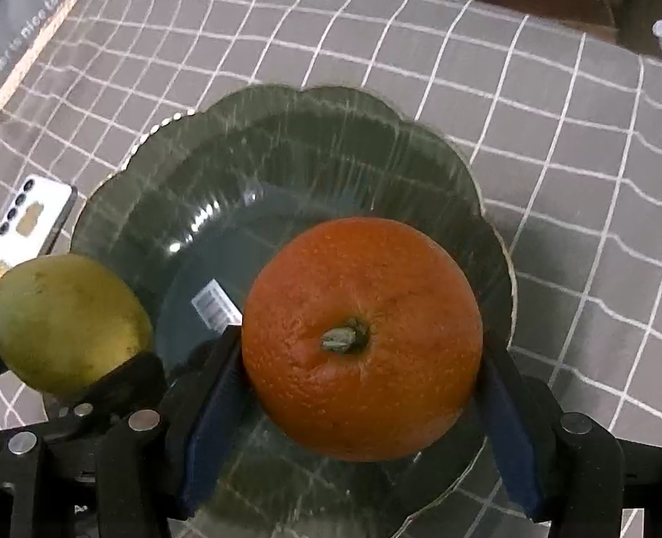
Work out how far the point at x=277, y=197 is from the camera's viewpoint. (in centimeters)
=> 24.3 centimeters.
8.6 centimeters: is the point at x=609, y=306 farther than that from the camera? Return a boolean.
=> True
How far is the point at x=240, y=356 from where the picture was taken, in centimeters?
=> 9.5 centimeters.
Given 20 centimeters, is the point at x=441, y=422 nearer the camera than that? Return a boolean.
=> True
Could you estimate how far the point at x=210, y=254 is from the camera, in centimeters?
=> 24.9 centimeters.
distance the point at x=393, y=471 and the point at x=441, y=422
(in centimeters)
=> 10.6 centimeters.
